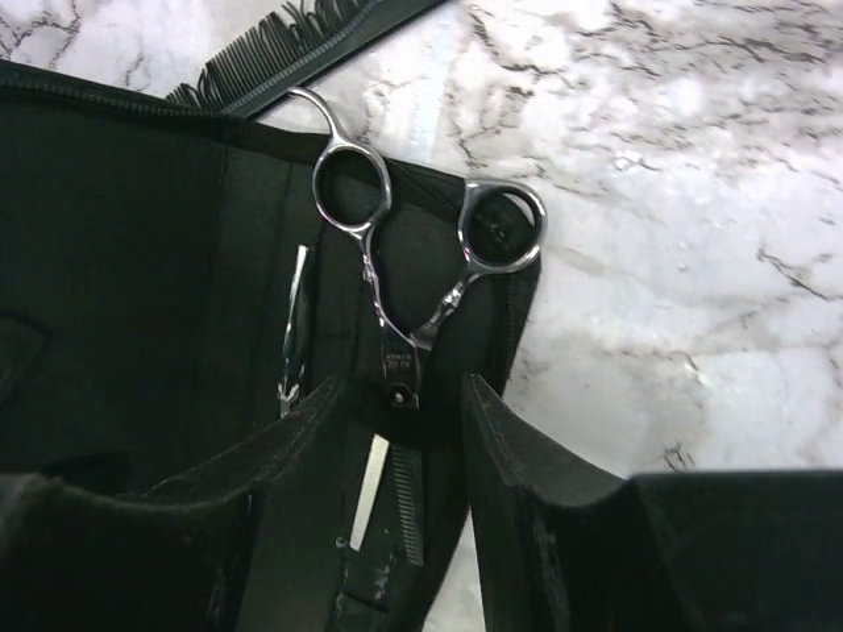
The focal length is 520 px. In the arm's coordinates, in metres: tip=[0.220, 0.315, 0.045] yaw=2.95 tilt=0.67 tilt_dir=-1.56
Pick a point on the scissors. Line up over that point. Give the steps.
Scissors: at (405, 352)
Going straight down, the gripper lands at: (418, 361)
Error right in the image ≈ -0.004 m
Error up in the image ≈ 0.003 m
Image right, in the arm's axes = (cos(yaw), sin(yaw)) = (cos(2.95), sin(2.95)) = (-0.982, 0.190)
Image up, in the arm's axes = (-sin(yaw), cos(yaw)) = (-0.190, -0.982)
Move = error right · image right + error up · image up = -0.004 · (-0.982, 0.190) + 0.003 · (-0.190, -0.982) = (0.003, -0.004) m
New position = tip + move = (0.220, 0.315) + (0.003, -0.004) = (0.223, 0.311) m
Distance to move = √(0.003² + (-0.004)²) = 0.005 m
Lined up before moving (within 0.02 m)? 0.005 < 0.02, so yes
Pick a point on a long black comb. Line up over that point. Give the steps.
Long black comb: at (282, 53)
Going straight down, the gripper lands at: (418, 361)
Error right in the image ≈ -0.041 m
Error up in the image ≈ 0.098 m
Image right, in the arm's axes = (cos(yaw), sin(yaw)) = (cos(2.95), sin(2.95)) = (-0.982, 0.190)
Image up, in the arm's axes = (-sin(yaw), cos(yaw)) = (-0.190, -0.982)
Move = error right · image right + error up · image up = -0.041 · (-0.982, 0.190) + 0.098 · (-0.190, -0.982) = (0.022, -0.104) m
New position = tip + move = (0.220, 0.315) + (0.022, -0.104) = (0.242, 0.211) m
Distance to move = √(0.022² + (-0.104)²) = 0.106 m
Lined up before moving (within 0.02 m)? 0.106 ≥ 0.02, so no
